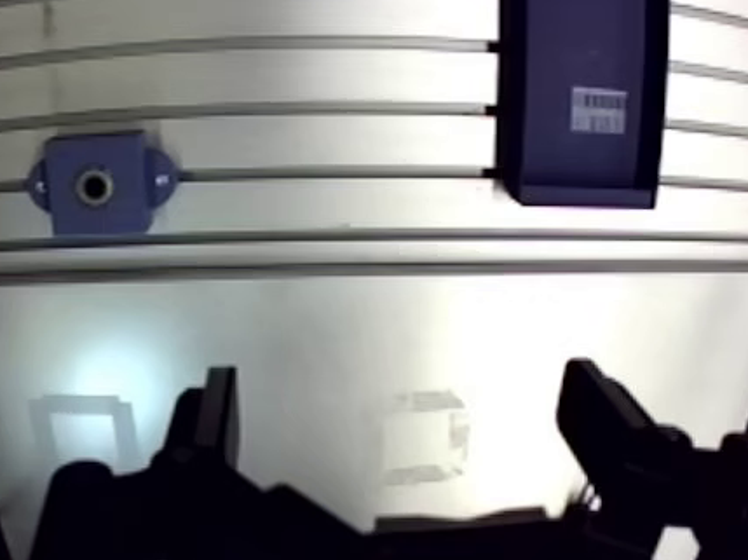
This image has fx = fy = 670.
What's the z-distance of the blue housing from the camera?
19.0 inches

Distance of the table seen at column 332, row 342 relative to the small white label seen at column 598, row 109?
11.5 inches

How wide does the hand have to open to take the blue housing?
3.0 inches

how far the blue housing seen at column 121, row 191 from the dark blue tray seen at column 583, row 35
14.8 inches

